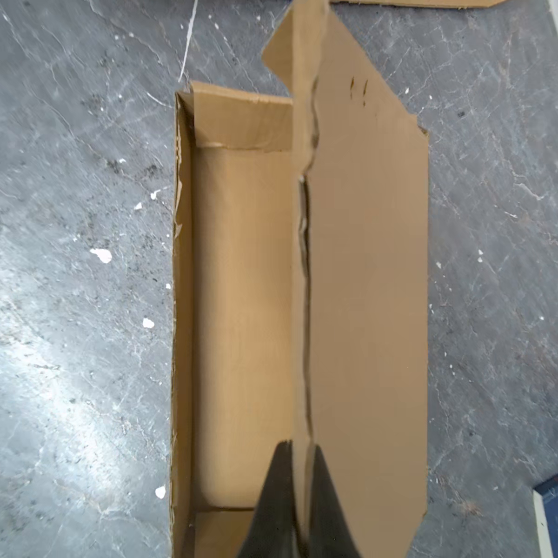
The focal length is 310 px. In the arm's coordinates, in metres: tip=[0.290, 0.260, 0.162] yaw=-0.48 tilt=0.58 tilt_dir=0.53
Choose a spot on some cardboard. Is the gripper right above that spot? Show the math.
Cardboard: at (299, 254)
Where the gripper would land: (231, 355)
Error right in the image: about -0.002 m
Error up in the image: about 0.056 m
Image right, in the arm's axes = (cos(yaw), sin(yaw)) = (cos(-0.48), sin(-0.48)) = (0.887, -0.462)
Image up, in the arm's axes = (-sin(yaw), cos(yaw)) = (0.462, 0.887)
Move = error right * image right + error up * image up = -0.002 * (0.887, -0.462) + 0.056 * (0.462, 0.887) = (0.024, 0.051) m
New position = tip + move = (0.290, 0.260) + (0.024, 0.051) = (0.314, 0.311) m
Length of the move = sqrt(0.024^2 + 0.051^2) = 0.056 m
Lined up (within 0.02 m)? 0.056 >= 0.02, so no
